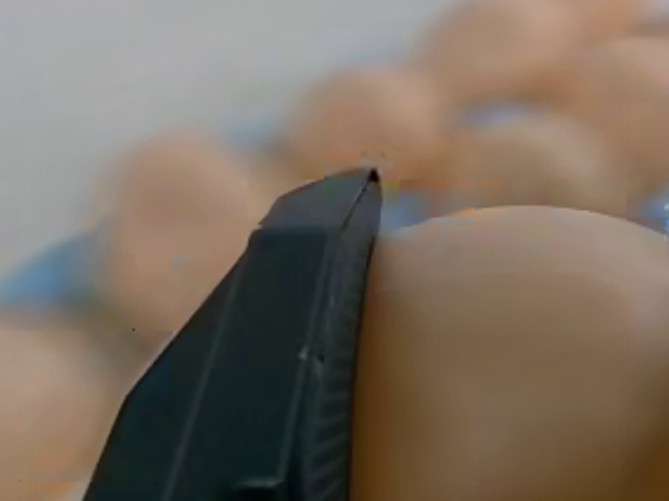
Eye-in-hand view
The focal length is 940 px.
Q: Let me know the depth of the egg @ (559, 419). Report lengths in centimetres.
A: 7.6 centimetres
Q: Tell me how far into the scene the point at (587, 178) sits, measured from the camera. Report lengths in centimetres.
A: 19.4 centimetres
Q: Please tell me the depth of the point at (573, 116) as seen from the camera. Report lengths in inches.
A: 8.6 inches
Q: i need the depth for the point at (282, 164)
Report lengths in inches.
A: 8.7 inches
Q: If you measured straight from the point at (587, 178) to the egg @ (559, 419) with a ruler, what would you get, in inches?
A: 5.0 inches
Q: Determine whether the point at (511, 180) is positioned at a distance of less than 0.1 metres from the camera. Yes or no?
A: no
